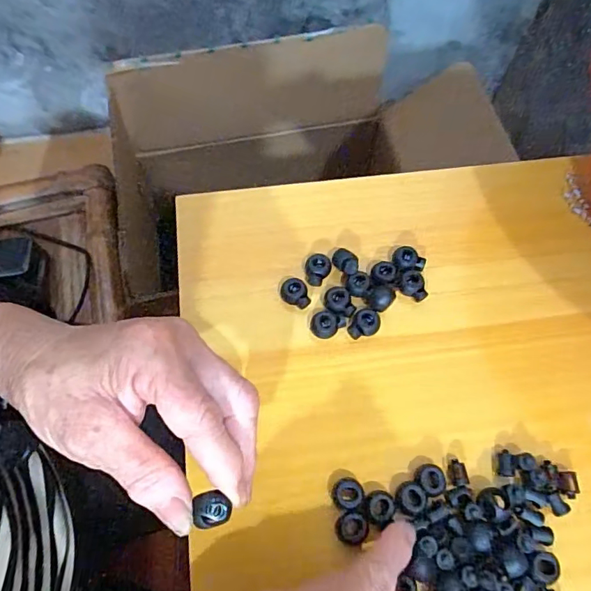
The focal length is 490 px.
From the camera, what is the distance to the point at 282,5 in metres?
0.846

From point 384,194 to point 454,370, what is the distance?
140 mm

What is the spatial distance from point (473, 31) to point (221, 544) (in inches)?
39.09

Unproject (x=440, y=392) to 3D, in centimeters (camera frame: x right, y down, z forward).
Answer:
(9.1, 6.1, 30.5)

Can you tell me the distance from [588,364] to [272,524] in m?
0.224

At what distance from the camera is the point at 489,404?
0.996ft

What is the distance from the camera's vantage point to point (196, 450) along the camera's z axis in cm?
20.3

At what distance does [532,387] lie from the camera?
1.015 ft

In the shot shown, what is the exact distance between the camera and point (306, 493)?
28.0 centimetres

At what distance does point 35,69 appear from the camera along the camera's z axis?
874mm

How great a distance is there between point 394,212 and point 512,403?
0.154 metres

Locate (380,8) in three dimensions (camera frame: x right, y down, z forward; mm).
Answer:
(151, -508, 859)

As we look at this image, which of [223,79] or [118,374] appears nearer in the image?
[118,374]

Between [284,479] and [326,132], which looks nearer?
[284,479]

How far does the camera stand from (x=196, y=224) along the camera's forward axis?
0.351m

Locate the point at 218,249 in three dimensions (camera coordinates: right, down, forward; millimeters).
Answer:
(-55, -33, 345)

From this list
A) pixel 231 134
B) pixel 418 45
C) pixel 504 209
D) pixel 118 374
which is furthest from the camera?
pixel 418 45

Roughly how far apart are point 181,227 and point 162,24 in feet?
2.186

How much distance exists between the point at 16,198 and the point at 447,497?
0.665 meters

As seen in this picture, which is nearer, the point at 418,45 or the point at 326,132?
the point at 326,132

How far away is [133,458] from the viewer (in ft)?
0.660

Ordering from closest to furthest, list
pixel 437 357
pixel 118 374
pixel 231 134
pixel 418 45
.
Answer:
pixel 118 374, pixel 437 357, pixel 231 134, pixel 418 45

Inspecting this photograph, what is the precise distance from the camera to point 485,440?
29.4cm
